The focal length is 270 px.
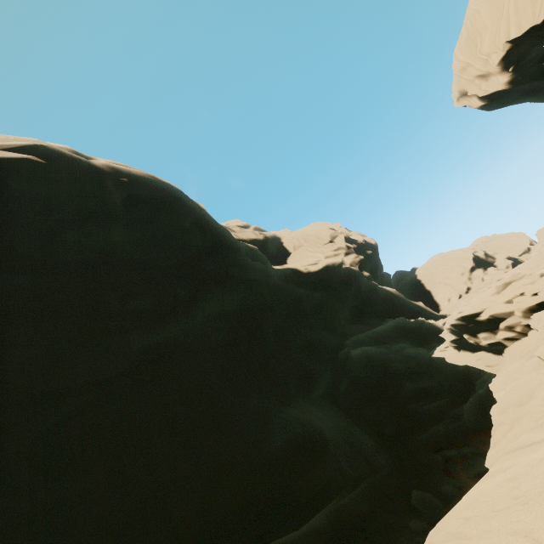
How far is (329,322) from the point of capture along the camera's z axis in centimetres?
3247

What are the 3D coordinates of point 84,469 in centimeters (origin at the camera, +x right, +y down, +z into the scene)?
(-797, 840, 1156)

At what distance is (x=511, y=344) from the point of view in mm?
12992

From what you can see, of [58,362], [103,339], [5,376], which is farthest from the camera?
[103,339]

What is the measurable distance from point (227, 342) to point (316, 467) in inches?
435

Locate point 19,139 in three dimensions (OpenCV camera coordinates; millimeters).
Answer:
(-18705, -9810, 20188)

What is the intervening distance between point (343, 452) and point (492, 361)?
10090 millimetres

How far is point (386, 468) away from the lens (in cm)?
1917

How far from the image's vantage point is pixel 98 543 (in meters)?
10.2

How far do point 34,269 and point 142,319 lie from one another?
6.69 metres

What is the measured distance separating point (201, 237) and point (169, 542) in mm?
21452

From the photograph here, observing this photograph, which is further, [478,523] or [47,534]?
[47,534]

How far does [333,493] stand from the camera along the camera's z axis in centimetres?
1402

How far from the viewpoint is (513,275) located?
11.9 metres

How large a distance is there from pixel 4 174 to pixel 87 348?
11.5m

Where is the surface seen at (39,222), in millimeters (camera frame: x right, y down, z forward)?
(-14770, -3159, 17281)

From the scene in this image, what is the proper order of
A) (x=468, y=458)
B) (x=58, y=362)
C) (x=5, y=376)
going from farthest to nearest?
(x=468, y=458)
(x=58, y=362)
(x=5, y=376)

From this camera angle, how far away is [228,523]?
11570 mm

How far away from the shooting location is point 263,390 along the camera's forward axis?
1989 cm

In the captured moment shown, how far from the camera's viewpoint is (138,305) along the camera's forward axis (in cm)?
1861

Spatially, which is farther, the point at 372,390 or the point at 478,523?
the point at 372,390

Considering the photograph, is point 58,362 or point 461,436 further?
point 461,436

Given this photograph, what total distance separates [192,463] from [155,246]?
16.0 meters
